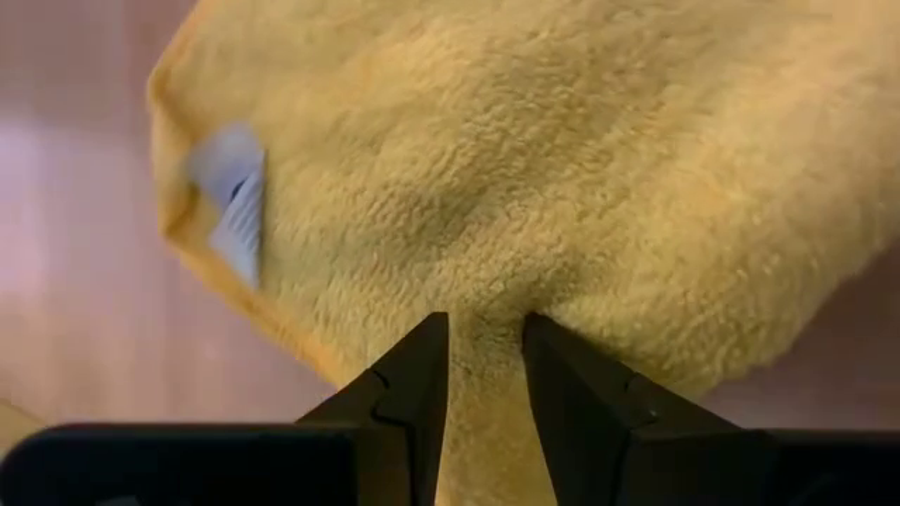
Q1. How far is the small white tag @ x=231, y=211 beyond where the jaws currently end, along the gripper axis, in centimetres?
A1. 2.6 centimetres.

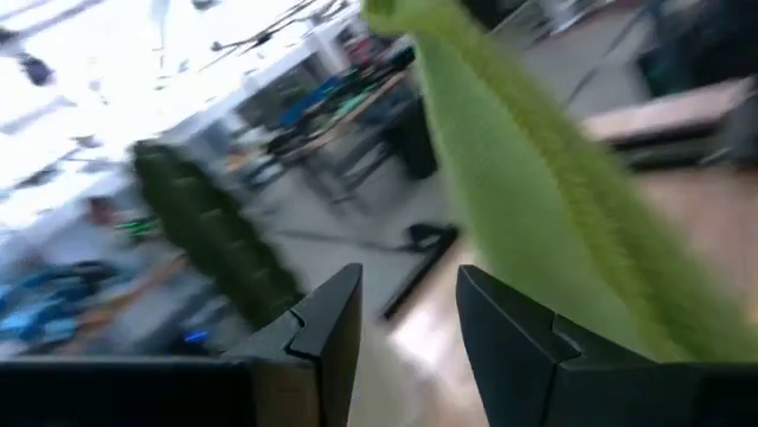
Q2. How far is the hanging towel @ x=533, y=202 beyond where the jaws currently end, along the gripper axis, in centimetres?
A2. 1.7 centimetres.

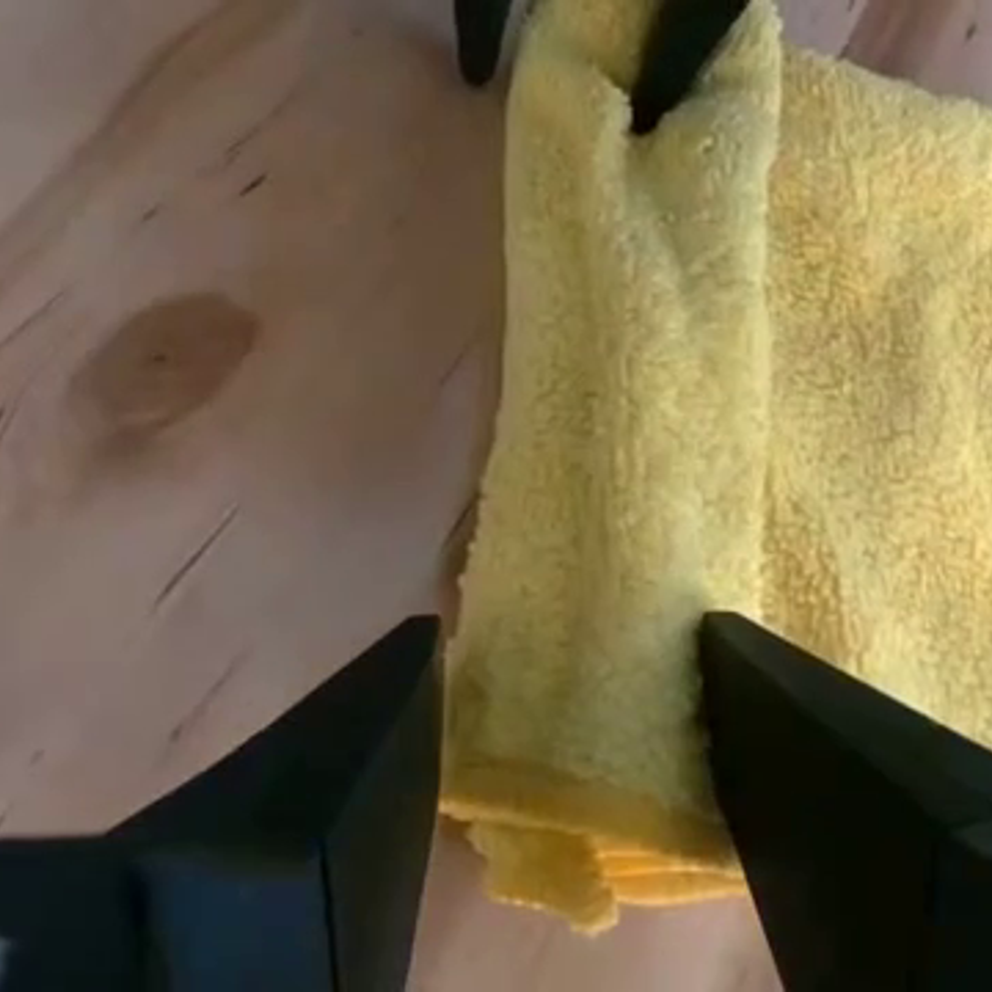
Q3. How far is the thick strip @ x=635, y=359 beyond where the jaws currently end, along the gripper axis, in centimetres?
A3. 2.4 centimetres.

